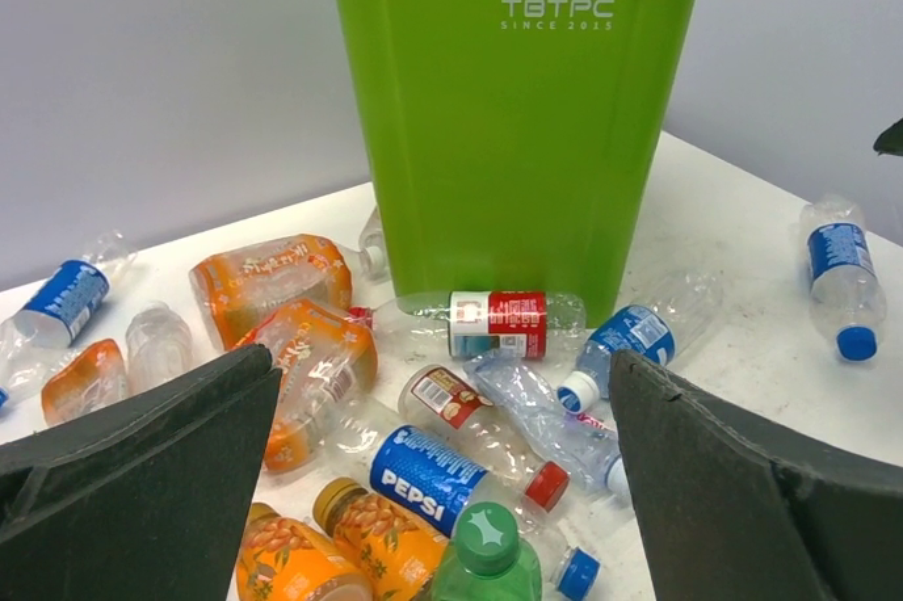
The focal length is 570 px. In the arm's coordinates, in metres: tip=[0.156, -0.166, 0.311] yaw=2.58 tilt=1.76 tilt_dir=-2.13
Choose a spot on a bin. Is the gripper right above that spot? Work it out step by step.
Bin: pixel (509, 142)
Spot straight below the gripper: below the image
Gap right in the image ≈ 0.039 m
Gap up in the image ≈ 0.325 m
Image right, in the arm's axes = (cos(yaw), sin(yaw)) = (cos(2.58), sin(2.58)) = (-0.846, 0.533)
Image up, in the arm's axes = (-sin(yaw), cos(yaw)) = (-0.533, -0.846)
Move = gap right * image right + gap up * image up = 0.039 * (-0.846, 0.533) + 0.325 * (-0.533, -0.846) = (-0.206, -0.254) m
New position = tip + move = (0.156, -0.166) + (-0.206, -0.254) = (-0.050, -0.420) m
Distance to move = sqrt((-0.206)^2 + (-0.254)^2) = 0.327 m
Lined up (within 0.02 m)? 0.327 >= 0.02, so no
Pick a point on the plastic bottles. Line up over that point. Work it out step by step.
Plastic bottles: pixel (536, 412)
Spot straight below the gripper: below the image
Gap right in the image ≈ 0.060 m
Gap up in the image ≈ 0.192 m
Image right, in the arm's axes = (cos(yaw), sin(yaw)) = (cos(2.58), sin(2.58)) = (-0.846, 0.533)
Image up, in the arm's axes = (-sin(yaw), cos(yaw)) = (-0.533, -0.846)
Move = gap right * image right + gap up * image up = 0.060 * (-0.846, 0.533) + 0.192 * (-0.533, -0.846) = (-0.153, -0.130) m
New position = tip + move = (0.156, -0.166) + (-0.153, -0.130) = (0.003, -0.296) m
Distance to move = sqrt((-0.153)^2 + (-0.130)^2) = 0.201 m
Lined up before moving (within 0.02 m)? 0.201 >= 0.02, so no
